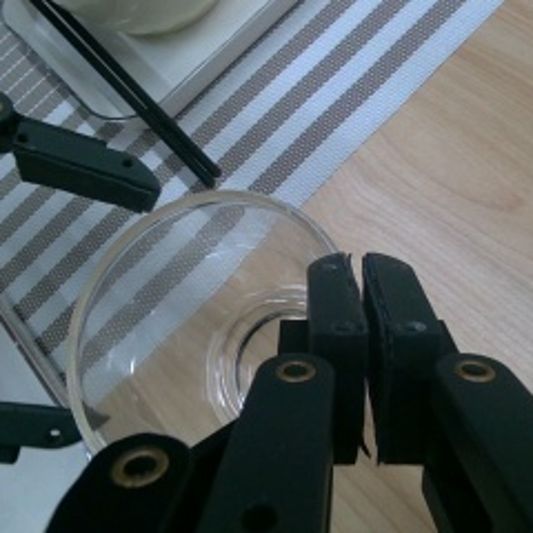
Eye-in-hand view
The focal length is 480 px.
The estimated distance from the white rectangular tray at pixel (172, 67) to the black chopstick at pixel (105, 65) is 3.3cm.
